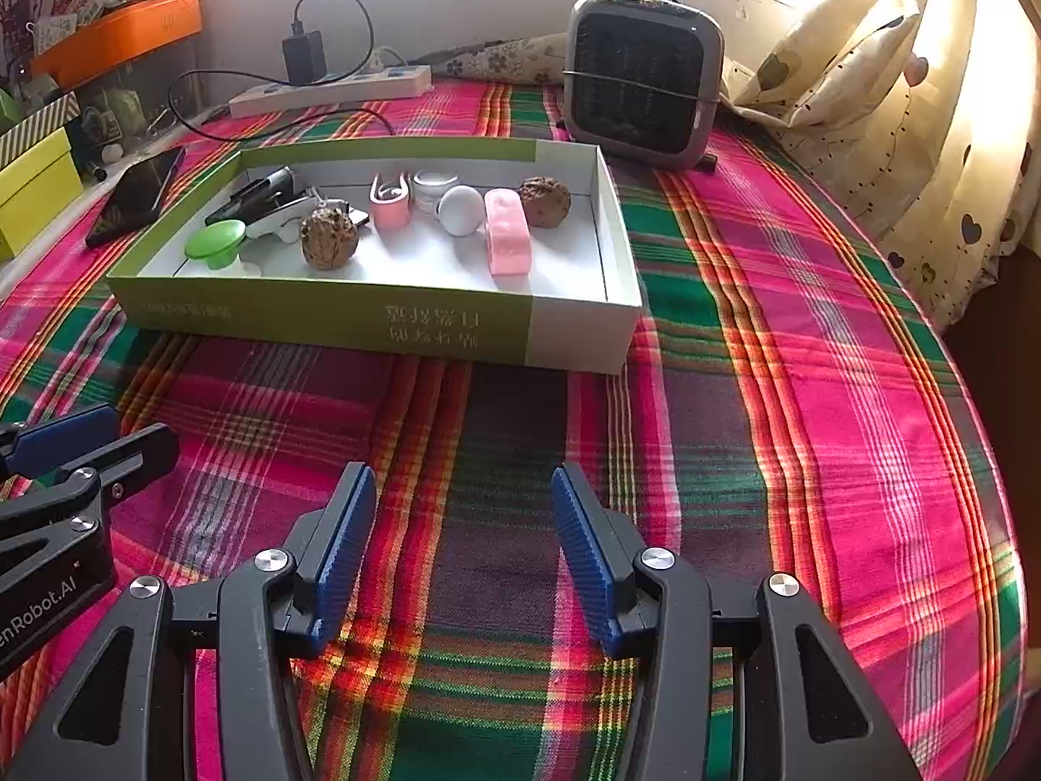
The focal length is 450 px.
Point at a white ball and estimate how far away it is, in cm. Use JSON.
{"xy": [460, 208], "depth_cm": 21.4}
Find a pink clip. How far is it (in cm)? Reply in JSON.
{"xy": [508, 237], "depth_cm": 19.0}
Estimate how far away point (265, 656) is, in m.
0.051
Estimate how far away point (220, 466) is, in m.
0.143
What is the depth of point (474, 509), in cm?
13.3
